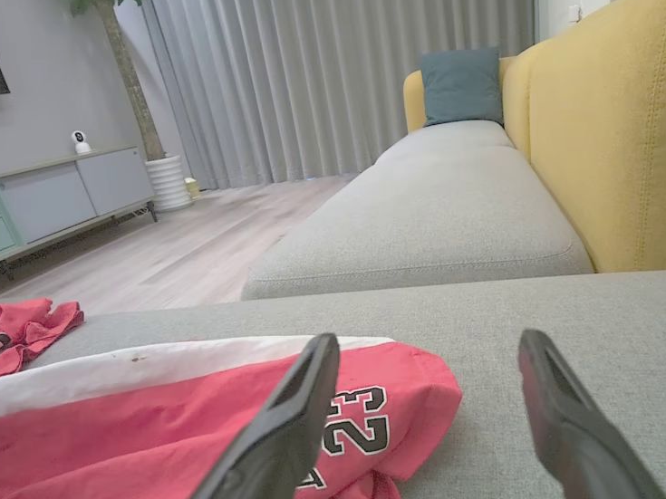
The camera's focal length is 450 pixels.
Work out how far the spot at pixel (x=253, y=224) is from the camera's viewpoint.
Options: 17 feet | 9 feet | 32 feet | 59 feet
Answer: 9 feet
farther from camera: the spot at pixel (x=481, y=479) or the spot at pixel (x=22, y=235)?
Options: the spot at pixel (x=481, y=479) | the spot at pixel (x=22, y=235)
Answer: the spot at pixel (x=22, y=235)
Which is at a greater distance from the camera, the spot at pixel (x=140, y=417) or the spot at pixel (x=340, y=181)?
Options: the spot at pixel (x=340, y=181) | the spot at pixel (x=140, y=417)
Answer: the spot at pixel (x=340, y=181)
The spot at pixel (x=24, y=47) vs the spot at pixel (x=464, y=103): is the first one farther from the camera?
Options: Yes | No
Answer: Yes
